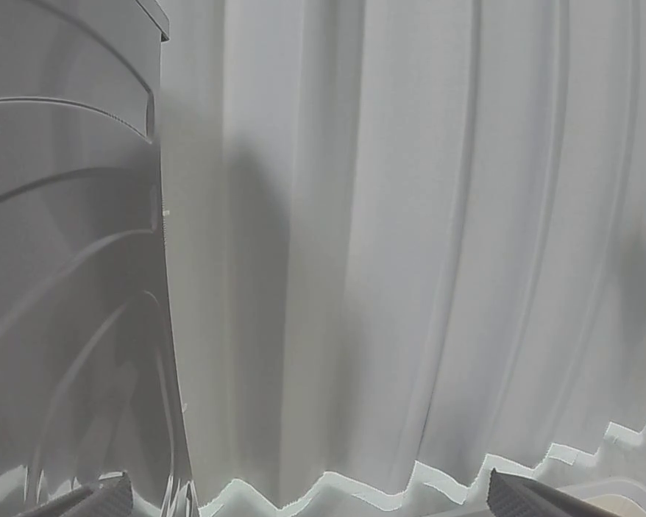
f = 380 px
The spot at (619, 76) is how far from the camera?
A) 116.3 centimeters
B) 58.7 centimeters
B) 58.7 centimeters
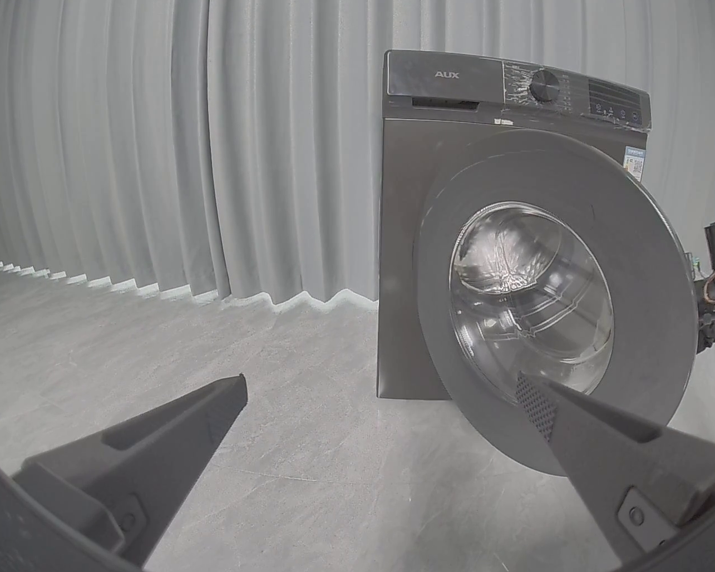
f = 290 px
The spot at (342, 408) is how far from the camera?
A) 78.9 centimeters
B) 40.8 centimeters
A) 78.9 centimeters
